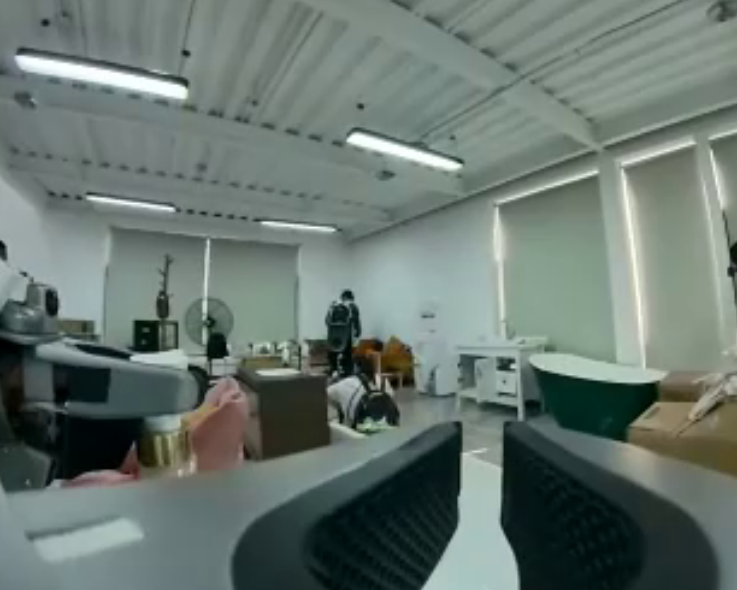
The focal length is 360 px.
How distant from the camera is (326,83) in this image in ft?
8.45

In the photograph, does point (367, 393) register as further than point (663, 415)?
Yes

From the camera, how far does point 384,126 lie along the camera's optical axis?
3210 mm

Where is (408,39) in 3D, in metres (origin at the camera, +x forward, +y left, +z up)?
(1.786, -0.159, 1.455)

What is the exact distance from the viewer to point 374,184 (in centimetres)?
470.0

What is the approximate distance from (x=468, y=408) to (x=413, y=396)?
3.438 ft

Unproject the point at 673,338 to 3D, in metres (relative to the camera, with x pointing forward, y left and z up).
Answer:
(2.498, -2.628, -0.488)

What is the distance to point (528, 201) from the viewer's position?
3918mm

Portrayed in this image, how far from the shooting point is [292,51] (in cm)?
218.3

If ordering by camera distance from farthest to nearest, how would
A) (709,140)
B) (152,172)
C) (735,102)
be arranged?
1. (152,172)
2. (709,140)
3. (735,102)

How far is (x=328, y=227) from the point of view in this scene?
18.437 feet

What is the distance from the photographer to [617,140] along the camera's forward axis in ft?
8.55

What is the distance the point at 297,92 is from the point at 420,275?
11.315 ft

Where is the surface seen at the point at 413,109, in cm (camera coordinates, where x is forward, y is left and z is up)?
(288.7, -32.9, 159.7)

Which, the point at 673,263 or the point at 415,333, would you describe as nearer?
the point at 673,263

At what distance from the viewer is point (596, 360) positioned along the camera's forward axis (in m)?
3.19

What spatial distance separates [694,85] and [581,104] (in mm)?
1011

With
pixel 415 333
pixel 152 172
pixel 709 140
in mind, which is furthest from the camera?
pixel 415 333

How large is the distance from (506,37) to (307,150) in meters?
2.22

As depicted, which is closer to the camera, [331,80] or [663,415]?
[663,415]

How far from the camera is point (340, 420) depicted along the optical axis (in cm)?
316.6

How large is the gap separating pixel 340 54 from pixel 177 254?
4.68 metres

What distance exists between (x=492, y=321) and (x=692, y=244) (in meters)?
2.52
